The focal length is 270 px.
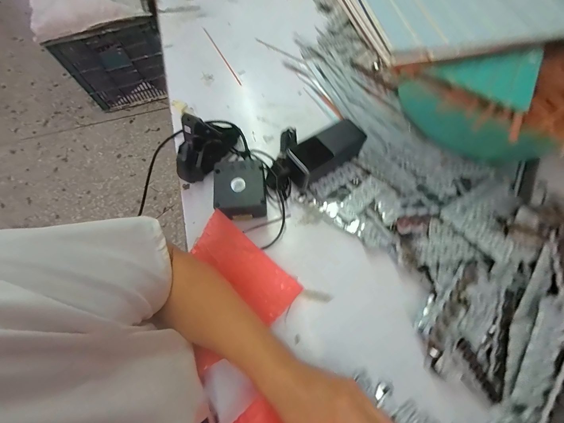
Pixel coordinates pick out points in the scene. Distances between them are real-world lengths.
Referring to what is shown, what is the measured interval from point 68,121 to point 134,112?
35.9 centimetres

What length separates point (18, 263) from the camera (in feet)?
0.52

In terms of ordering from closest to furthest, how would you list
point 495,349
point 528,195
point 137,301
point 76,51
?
point 137,301
point 495,349
point 528,195
point 76,51

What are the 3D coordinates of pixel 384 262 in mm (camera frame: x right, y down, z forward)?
(146, 72, 384)

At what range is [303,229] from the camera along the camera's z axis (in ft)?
1.37

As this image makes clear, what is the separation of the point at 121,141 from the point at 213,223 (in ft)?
4.39

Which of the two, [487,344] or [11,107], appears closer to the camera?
[487,344]

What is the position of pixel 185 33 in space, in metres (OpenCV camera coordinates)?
(-0.213, -0.393, 0.597)

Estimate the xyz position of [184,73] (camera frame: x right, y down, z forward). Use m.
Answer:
(-0.194, -0.274, 0.536)

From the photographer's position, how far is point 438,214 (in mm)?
370

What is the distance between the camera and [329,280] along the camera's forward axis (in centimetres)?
39.1

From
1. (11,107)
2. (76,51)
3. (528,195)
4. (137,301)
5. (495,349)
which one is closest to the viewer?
(137,301)

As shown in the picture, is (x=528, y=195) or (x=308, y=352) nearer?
(x=308, y=352)

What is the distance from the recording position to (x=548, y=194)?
16.88 inches

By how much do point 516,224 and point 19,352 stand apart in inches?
19.34

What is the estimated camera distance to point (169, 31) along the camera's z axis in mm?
595

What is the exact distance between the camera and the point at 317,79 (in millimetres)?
519

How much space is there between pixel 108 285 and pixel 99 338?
0.04 metres

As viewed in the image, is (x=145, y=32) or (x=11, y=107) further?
(x=11, y=107)

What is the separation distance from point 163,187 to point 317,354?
3.916 feet

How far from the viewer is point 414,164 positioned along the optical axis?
1.418 ft

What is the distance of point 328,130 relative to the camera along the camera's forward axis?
0.42 m

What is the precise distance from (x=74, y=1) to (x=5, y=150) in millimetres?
842
